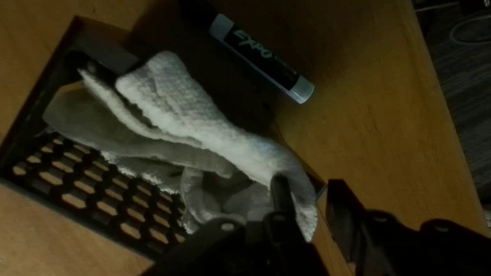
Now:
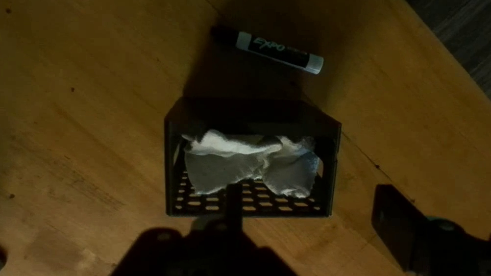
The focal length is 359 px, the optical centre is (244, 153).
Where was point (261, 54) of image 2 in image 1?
[239, 53]
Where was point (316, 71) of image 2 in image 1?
[301, 100]
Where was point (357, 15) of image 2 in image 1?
[370, 48]
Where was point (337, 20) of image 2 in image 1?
[344, 45]
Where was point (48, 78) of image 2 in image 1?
out of view
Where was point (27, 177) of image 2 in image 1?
out of view
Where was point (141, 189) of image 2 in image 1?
hidden
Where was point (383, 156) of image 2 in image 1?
hidden
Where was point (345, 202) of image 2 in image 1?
hidden
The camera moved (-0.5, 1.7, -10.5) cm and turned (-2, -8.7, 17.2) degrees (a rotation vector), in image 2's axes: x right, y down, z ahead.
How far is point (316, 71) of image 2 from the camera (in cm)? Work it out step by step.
Match in image 1: (301, 100)
Lens distortion: small
Corrected for the turn = (301, 100) rotated by (2, 8.7, -17.2) degrees = (337, 62)
Shift in x = 337 − 316 = 21 px
Pixels from centre = 337 − 244 = 93 px
Depth = (focal length × move right − pixels from centre × move ahead) / shift = (359 × (-0.5) − 93 × (-10.5)) / 21 = (-179.5 − (-976.5)) / 21 = 797 / 21 = 38.0 cm
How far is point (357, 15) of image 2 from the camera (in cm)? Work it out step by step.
Match in image 1: (370, 48)
Lens distortion: small
Corrected for the turn = (370, 48) rotated by (2, 8.7, -17.2) degrees = (394, -16)
Shift in x = 394 − 357 = 37 px
Pixels from centre = 394 − 244 = 150 px
Depth = (focal length × move right − pixels from centre × move ahead) / shift = (359 × (-0.5) − 150 × (-10.5)) / 37 = (-179.5 − (-1575)) / 37 = 1395.5 / 37 = 37.7 cm
